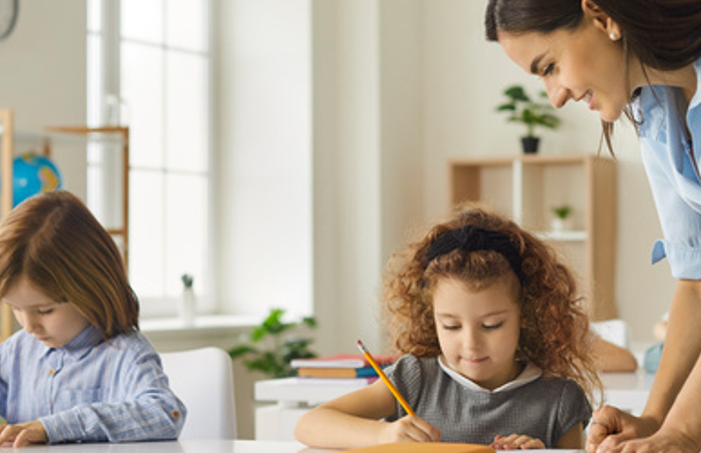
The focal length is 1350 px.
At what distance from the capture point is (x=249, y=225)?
5963 millimetres

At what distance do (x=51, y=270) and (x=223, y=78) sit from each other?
4.14 m

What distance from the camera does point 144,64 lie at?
5646 millimetres

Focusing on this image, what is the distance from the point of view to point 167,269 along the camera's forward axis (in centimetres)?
577

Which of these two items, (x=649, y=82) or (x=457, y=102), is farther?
(x=457, y=102)

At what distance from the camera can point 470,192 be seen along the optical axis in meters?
6.15

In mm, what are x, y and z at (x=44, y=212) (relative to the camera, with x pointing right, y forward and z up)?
(-452, 2047, 19)

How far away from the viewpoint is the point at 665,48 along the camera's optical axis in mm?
1382

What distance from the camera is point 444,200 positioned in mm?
6242

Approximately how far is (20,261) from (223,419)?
1.27 ft

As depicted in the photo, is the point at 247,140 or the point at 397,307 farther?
the point at 247,140

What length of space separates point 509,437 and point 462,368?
10.6 inches

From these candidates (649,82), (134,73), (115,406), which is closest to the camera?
(649,82)

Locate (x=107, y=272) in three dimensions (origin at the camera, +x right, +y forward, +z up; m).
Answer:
(-0.36, 2.05, -0.07)

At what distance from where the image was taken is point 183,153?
5903mm

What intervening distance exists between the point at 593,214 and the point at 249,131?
5.09 ft

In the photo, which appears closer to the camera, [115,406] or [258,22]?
[115,406]

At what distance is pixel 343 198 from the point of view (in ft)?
19.8

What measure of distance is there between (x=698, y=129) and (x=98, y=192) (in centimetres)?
408

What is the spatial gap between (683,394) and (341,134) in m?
4.82

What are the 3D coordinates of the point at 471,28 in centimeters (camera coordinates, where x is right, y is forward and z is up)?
(56, 624, 91)

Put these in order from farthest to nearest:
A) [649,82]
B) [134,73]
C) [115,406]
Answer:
[134,73], [115,406], [649,82]

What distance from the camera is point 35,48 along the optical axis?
15.1 feet
